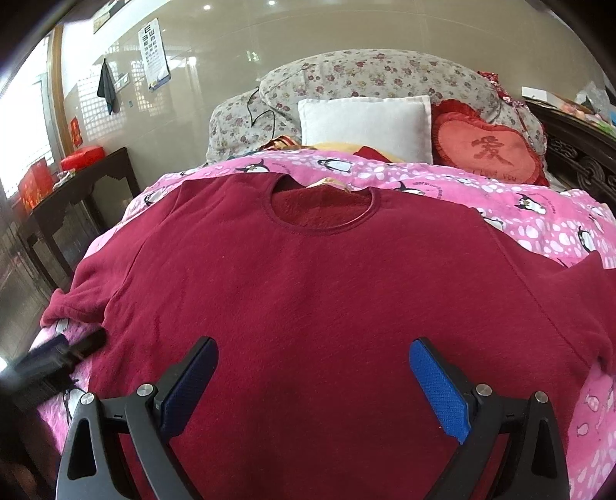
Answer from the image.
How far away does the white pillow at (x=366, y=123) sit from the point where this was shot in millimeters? About 541 millimeters.
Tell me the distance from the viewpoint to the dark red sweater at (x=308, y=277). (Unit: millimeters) I'd estimate 154 millimeters.
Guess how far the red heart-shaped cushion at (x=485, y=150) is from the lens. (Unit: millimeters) Close to 469 millimeters.
